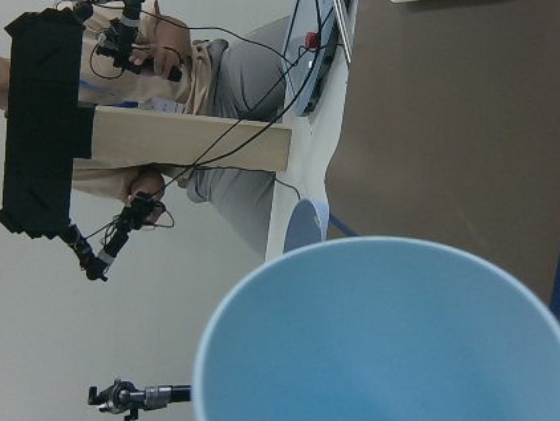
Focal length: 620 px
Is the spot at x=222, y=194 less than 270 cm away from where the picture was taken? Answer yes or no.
yes
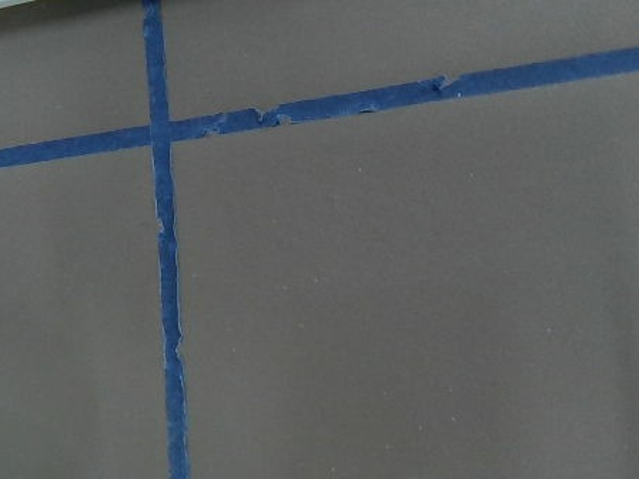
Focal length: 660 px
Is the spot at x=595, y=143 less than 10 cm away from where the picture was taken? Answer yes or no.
no
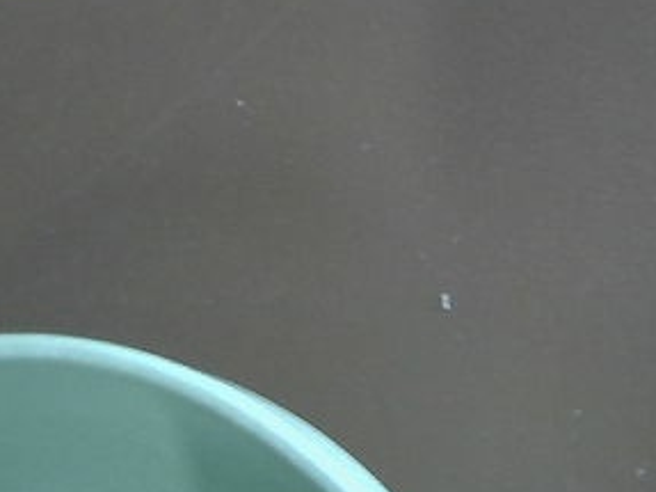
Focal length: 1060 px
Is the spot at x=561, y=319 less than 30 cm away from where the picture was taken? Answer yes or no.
yes
